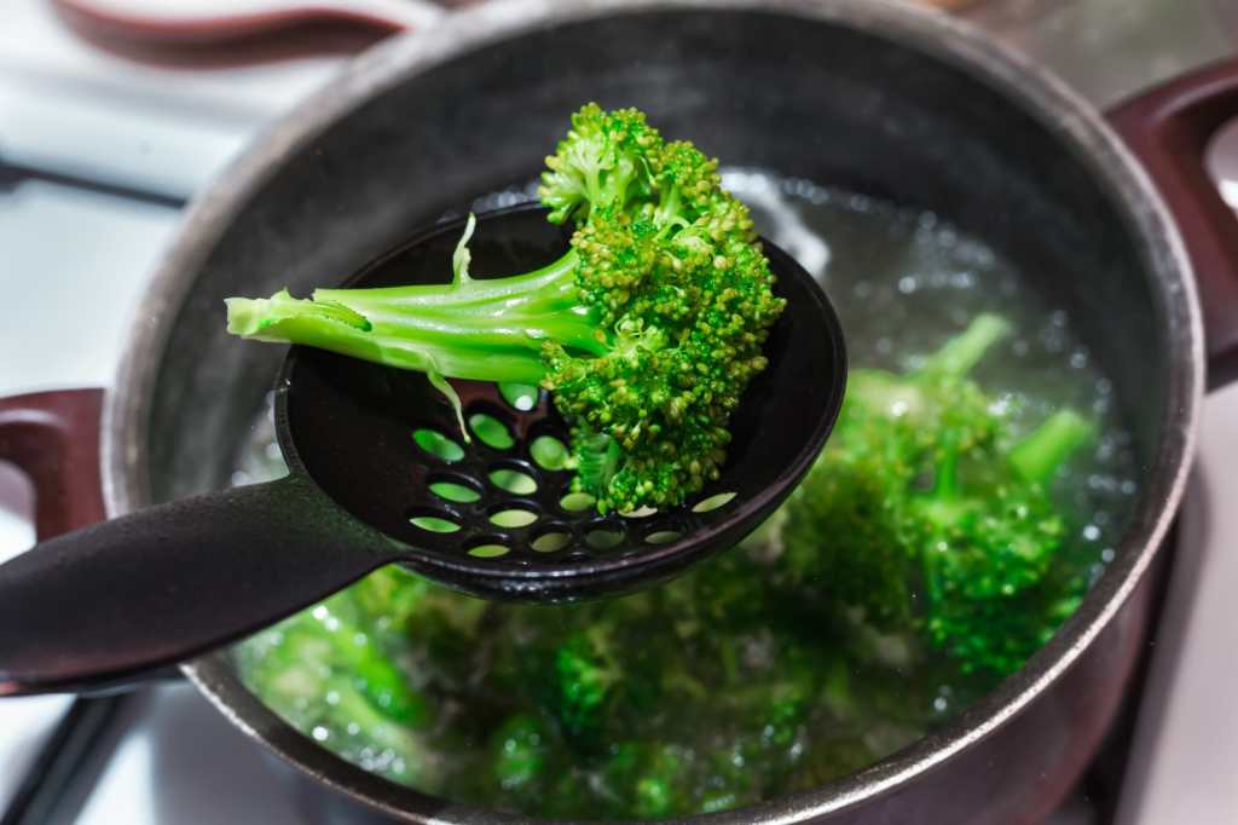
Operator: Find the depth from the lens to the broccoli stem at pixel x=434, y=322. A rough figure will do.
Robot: Estimated at 12 inches.
